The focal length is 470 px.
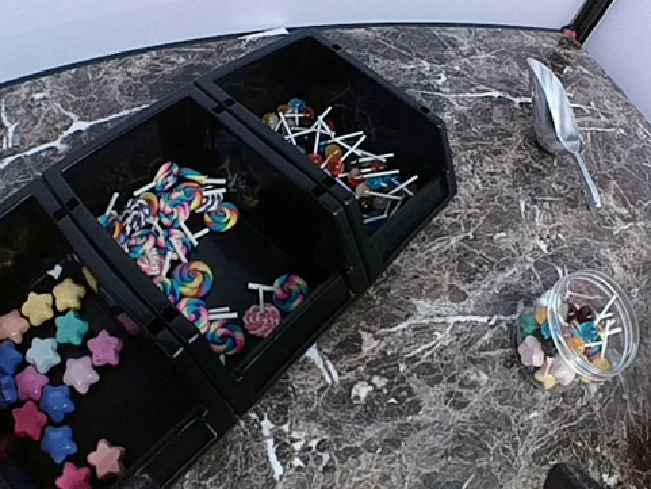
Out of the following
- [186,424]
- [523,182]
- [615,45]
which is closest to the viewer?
[186,424]

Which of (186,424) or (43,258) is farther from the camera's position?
(43,258)

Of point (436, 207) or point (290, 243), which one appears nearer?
point (290, 243)

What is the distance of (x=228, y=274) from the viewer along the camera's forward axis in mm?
317

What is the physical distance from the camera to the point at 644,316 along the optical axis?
383 mm

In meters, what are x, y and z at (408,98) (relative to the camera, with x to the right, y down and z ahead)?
(0.062, -0.111, 0.338)

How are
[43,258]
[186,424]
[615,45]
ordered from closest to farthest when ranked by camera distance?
[186,424] → [43,258] → [615,45]

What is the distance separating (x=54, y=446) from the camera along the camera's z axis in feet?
0.74

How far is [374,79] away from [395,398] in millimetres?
235

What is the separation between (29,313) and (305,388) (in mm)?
190

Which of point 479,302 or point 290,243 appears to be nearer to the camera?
point 290,243

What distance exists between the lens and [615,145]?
0.52 meters

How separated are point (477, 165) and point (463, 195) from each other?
0.152 feet

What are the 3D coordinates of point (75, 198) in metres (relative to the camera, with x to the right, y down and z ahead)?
(-0.141, -0.026, 0.236)

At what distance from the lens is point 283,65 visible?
1.168ft

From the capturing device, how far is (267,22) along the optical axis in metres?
0.49

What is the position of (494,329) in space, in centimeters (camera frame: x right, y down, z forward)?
(13.1, 6.6, 34.1)

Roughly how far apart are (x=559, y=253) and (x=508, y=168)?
0.333 ft

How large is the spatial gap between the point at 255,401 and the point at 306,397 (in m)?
0.05

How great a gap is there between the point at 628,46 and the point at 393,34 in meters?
0.47

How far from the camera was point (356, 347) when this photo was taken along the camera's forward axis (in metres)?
0.31

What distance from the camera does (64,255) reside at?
0.29 metres

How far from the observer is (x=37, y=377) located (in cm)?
24.3
